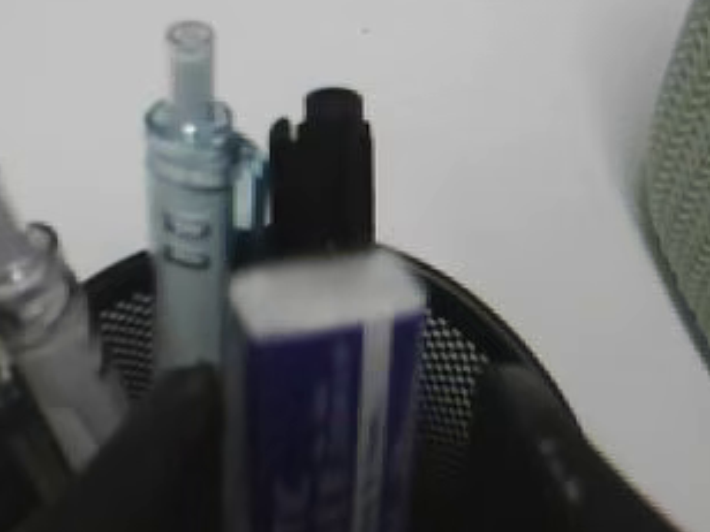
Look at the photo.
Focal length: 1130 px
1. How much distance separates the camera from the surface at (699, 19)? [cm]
Roughly 22.1 centimeters.
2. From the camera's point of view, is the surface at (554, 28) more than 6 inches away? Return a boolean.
True
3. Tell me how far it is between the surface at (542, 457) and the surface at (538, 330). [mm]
Roughly 174 millimeters.
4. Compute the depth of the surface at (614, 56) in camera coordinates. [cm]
Roughly 30.8 centimeters.
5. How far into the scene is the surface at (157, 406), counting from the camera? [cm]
Roughly 10.7 centimeters.
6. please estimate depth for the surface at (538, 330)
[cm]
Roughly 27.0 centimeters.
